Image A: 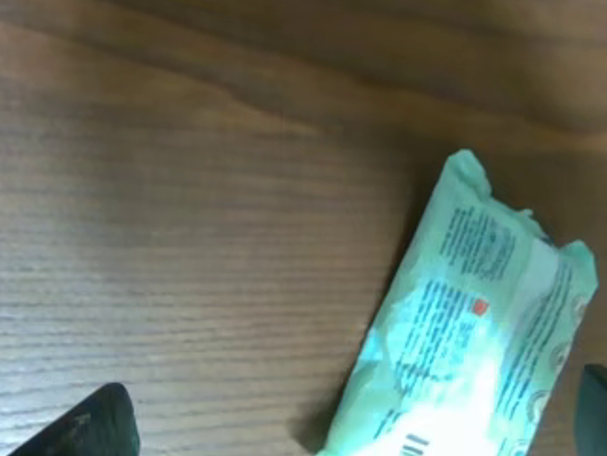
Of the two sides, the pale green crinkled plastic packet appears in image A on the right.
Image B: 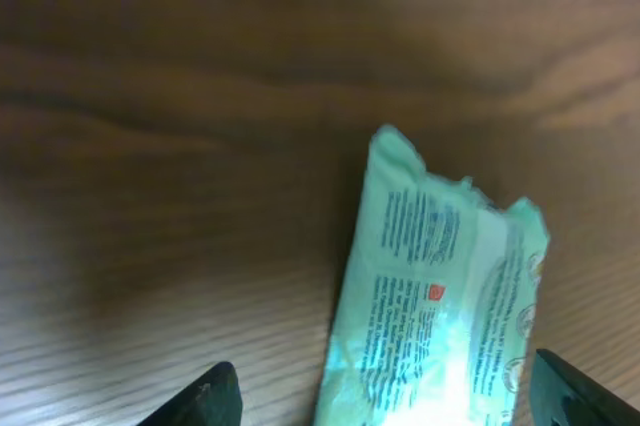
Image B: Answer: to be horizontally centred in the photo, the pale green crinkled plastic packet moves left.
